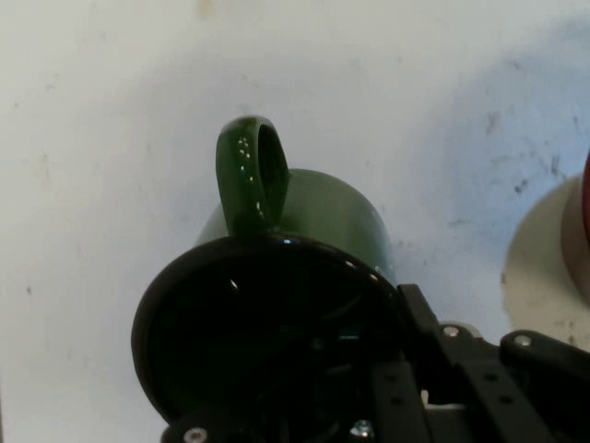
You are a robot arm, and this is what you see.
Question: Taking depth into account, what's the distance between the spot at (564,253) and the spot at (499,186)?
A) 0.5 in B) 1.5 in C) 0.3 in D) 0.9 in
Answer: B)

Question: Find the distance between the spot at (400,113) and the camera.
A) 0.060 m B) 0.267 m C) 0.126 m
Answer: B)

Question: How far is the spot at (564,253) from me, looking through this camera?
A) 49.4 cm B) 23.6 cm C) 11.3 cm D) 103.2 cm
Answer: B)

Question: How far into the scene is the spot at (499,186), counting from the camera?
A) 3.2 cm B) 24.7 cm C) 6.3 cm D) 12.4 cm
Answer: B)

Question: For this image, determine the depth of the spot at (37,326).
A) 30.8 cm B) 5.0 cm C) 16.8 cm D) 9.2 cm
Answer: A)

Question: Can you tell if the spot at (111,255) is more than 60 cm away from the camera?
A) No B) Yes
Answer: A)

